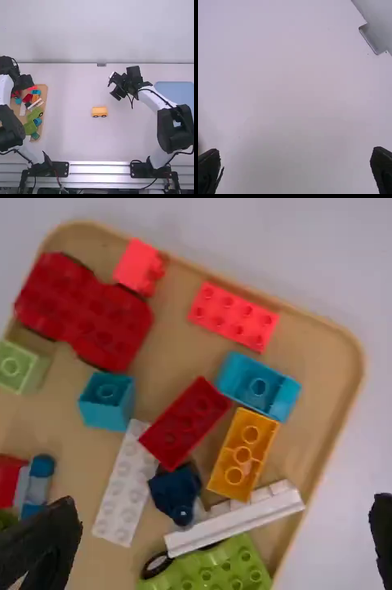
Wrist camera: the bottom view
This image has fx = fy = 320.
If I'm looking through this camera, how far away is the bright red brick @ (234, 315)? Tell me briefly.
Roughly 24.4 centimetres from the viewpoint.

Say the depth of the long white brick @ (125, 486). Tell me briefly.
The camera is 25.1 centimetres from the long white brick @ (125, 486).

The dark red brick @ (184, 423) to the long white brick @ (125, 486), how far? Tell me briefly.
Looks like 7.3 centimetres.

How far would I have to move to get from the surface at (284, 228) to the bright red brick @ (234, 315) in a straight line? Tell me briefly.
Best guess: 8.4 centimetres.

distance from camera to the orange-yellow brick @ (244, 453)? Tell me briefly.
Roughly 23.1 centimetres from the viewpoint.

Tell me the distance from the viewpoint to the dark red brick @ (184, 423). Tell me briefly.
22.7 centimetres from the camera.

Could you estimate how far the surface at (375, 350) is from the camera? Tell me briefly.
I'd estimate 24.3 centimetres.

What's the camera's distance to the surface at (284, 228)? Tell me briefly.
The depth is 25.0 centimetres.

